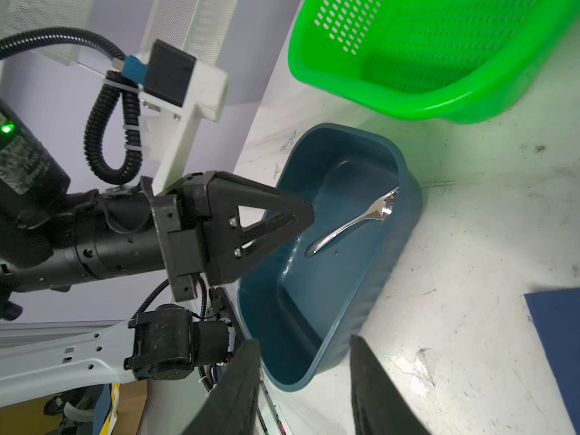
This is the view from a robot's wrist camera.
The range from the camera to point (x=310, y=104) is 40 centimetres.
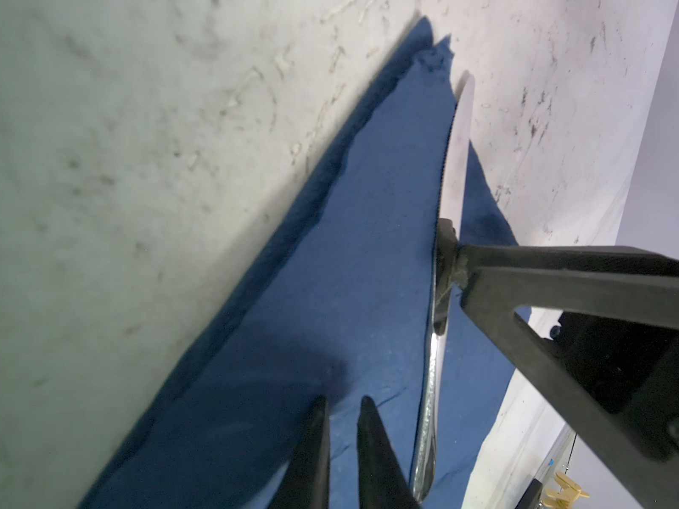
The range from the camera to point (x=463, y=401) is 16 centimetres.
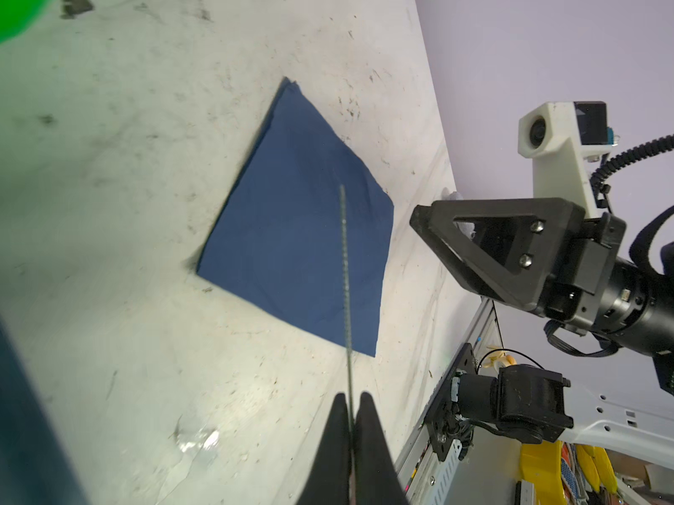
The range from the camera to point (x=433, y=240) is 22 centimetres.
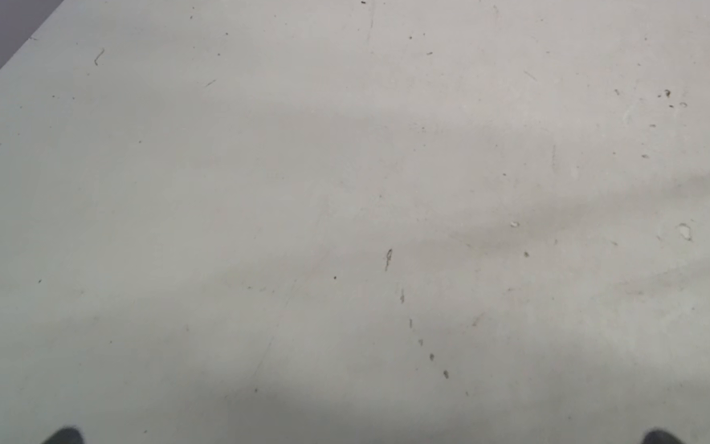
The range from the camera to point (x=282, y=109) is 22 centimetres.
